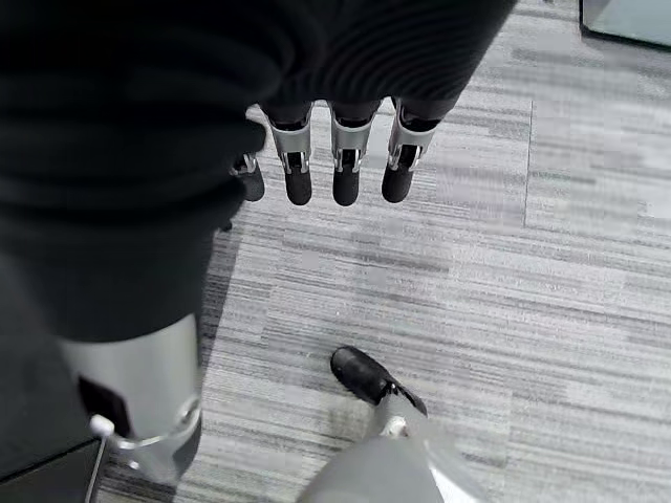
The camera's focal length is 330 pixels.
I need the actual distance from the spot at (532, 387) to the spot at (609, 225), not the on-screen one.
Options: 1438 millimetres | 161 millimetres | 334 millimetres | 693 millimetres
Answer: 334 millimetres
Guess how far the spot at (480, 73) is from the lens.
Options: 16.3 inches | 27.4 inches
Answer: 27.4 inches
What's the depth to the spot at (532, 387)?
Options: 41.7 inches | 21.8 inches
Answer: 21.8 inches
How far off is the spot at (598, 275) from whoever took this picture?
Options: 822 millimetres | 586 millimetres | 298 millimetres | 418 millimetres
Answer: 586 millimetres
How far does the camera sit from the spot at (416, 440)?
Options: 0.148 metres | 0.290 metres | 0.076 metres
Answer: 0.290 metres
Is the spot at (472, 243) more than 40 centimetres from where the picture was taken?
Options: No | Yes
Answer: Yes
